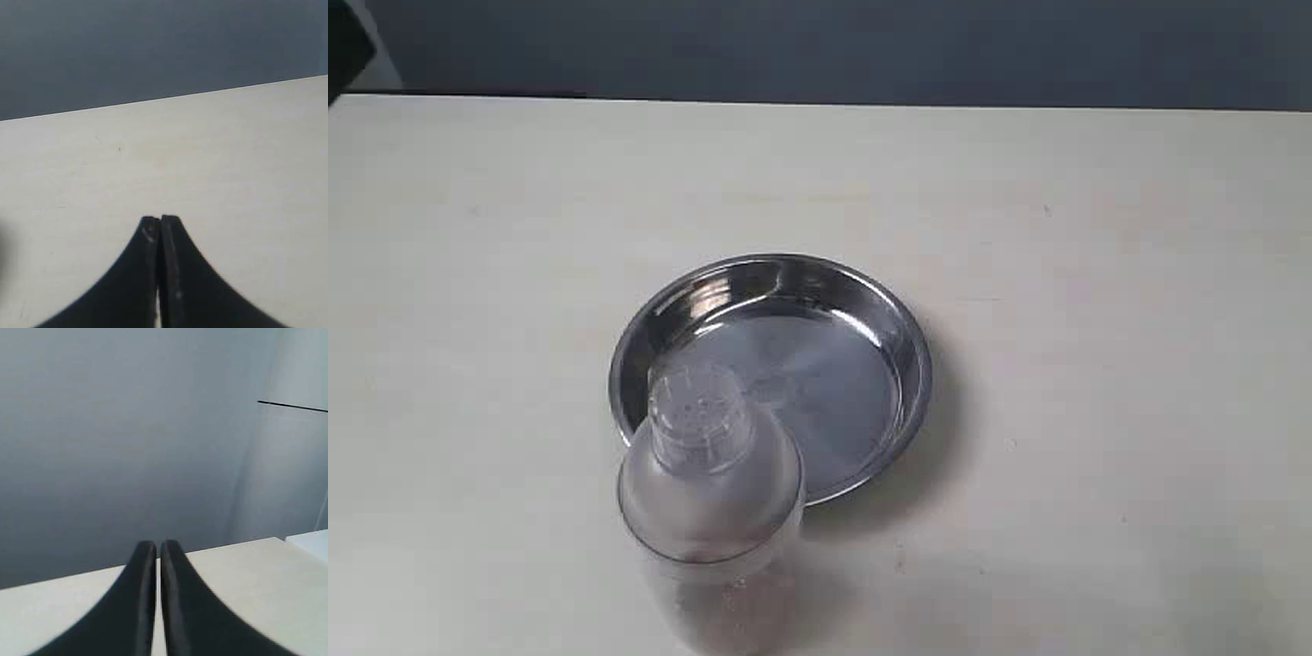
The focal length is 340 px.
The distance from the camera to the spot at pixel (104, 511) is 105.7 centimeters.
The grey wall at (72, 430) lies at a distance from the spot at pixel (78, 450) of about 6.0 centimeters.
From the viewpoint of this photo, the spot at pixel (110, 550) is 113.4 centimeters away.
From the viewpoint of this photo, the grey wall at (72, 430) is 90.0 centimeters away.
